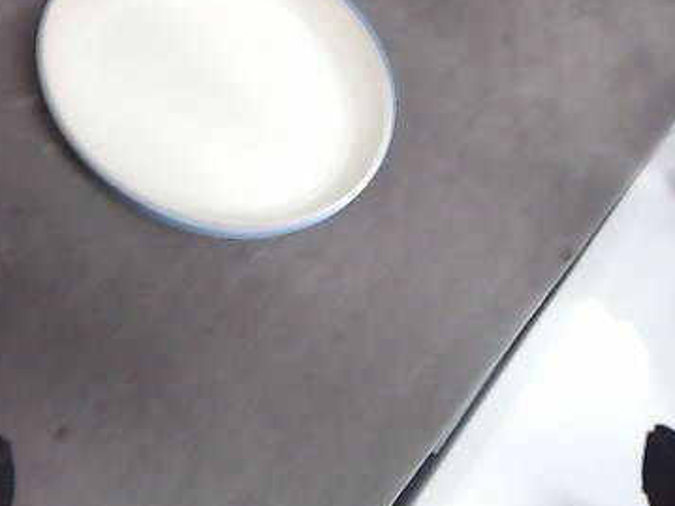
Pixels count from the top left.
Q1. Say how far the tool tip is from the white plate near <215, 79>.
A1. about 41.8 cm

